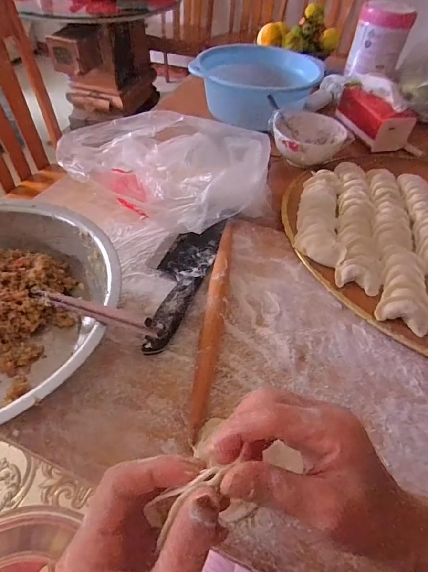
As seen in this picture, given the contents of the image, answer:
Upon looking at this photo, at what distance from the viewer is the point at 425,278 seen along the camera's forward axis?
47.2cm

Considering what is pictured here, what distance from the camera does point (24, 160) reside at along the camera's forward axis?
3.729 feet

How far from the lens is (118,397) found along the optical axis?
1.165 feet

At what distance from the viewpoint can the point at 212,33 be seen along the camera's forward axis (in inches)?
86.90

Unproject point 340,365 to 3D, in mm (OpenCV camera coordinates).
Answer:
(140, 88, 394)

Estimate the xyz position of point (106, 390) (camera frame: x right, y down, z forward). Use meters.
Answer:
(-0.109, 0.105, 0.359)

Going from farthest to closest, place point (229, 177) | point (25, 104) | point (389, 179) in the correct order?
1. point (25, 104)
2. point (389, 179)
3. point (229, 177)

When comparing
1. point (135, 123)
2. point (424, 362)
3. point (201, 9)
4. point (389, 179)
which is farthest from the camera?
point (201, 9)

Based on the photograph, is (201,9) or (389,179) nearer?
(389,179)

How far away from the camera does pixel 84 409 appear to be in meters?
0.345

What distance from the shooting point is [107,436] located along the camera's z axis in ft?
1.081

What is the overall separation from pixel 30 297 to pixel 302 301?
0.320m

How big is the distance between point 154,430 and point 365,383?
0.224 m

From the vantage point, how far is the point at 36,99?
110.6 cm

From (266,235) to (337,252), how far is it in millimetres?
107

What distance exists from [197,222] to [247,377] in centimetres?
20.7

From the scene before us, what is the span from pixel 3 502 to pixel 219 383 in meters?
0.904

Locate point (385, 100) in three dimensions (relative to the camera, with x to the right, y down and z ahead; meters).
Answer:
(0.342, -0.370, 0.711)

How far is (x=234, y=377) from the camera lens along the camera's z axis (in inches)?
14.84

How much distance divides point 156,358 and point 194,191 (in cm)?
24.6

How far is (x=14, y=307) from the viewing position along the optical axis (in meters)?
0.379

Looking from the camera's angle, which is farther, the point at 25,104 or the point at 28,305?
the point at 25,104

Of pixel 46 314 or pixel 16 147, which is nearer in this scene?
pixel 46 314
